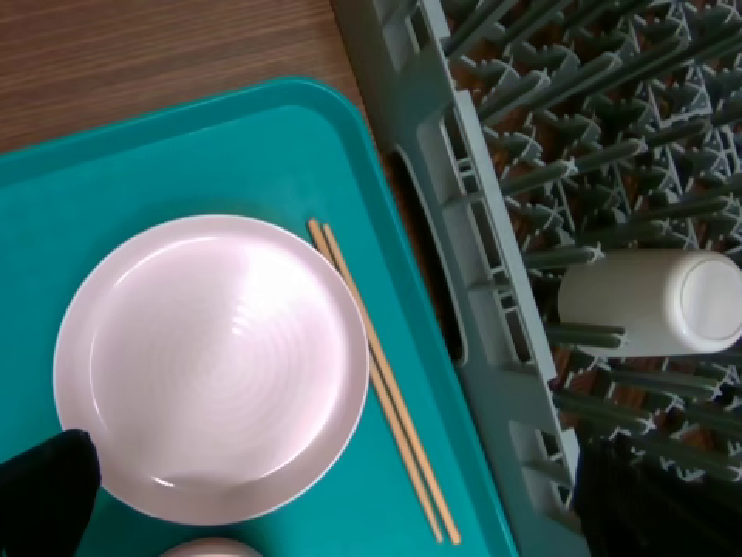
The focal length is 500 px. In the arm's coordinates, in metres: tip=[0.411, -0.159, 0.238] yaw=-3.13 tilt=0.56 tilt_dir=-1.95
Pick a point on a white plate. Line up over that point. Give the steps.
White plate: at (211, 372)
Going straight down, the gripper lands at: (250, 353)
Offset right in the picture ~ -0.025 m
Offset up in the picture ~ -0.012 m
Picture right, in the arm's axes = (cos(yaw), sin(yaw)) = (cos(-3.13), sin(-3.13)) = (-1.000, -0.012)
Picture up, in the arm's axes = (-sin(yaw), cos(yaw)) = (0.012, -1.000)
Move = offset right * picture right + offset up * picture up = -0.025 * (-1.000, -0.012) + (-0.012) * (0.012, -1.000) = (0.025, 0.012) m
Goal = tip + move = (0.411, -0.159) + (0.025, 0.012) = (0.436, -0.147) m
Distance to move = sqrt(0.025**2 + 0.012**2) = 0.028 m
Already lined up (within 0.02 m)? 0.028 >= 0.02, so no
